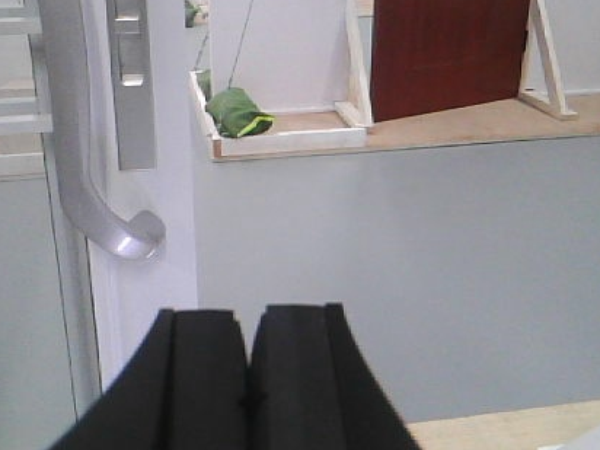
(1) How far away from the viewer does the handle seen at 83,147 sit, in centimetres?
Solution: 44
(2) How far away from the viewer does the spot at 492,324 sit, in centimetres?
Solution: 184
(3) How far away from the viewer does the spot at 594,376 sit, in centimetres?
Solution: 166
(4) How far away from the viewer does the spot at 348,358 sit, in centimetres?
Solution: 10
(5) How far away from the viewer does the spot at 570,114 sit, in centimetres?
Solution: 321
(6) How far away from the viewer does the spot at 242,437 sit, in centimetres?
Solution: 9
